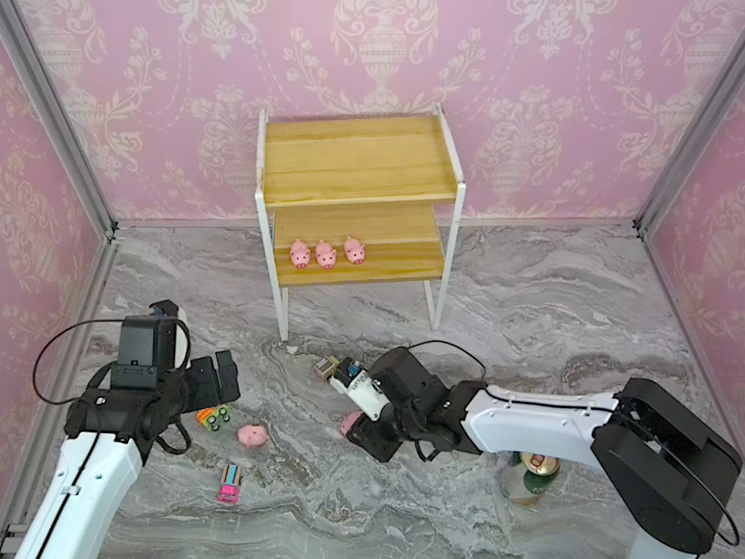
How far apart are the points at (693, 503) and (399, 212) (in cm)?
66.9
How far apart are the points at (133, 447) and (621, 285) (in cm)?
97.3
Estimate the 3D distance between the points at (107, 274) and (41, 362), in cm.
58.3
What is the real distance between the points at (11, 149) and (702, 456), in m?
1.05
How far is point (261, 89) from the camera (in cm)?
102.3
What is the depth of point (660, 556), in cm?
55.8
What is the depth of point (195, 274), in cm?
115.7
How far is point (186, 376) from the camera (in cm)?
71.1
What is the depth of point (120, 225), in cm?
127.5
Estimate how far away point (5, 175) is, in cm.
92.5
